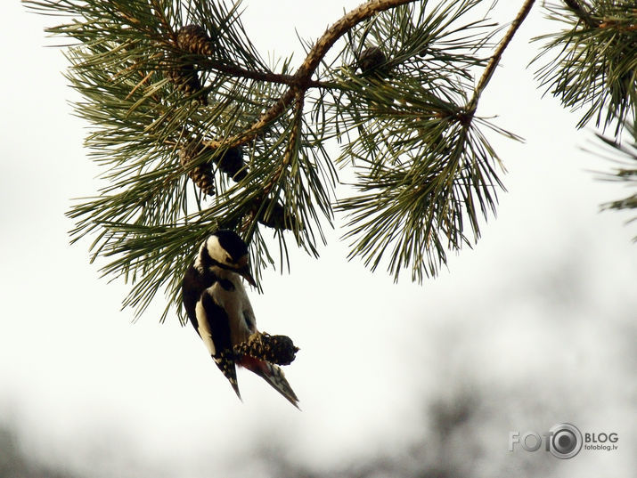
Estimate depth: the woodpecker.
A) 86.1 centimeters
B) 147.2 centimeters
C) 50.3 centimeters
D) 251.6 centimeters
A
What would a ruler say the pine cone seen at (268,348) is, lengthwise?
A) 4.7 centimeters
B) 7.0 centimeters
A
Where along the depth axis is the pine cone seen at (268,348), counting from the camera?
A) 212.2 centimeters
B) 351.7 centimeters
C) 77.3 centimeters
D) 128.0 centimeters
C
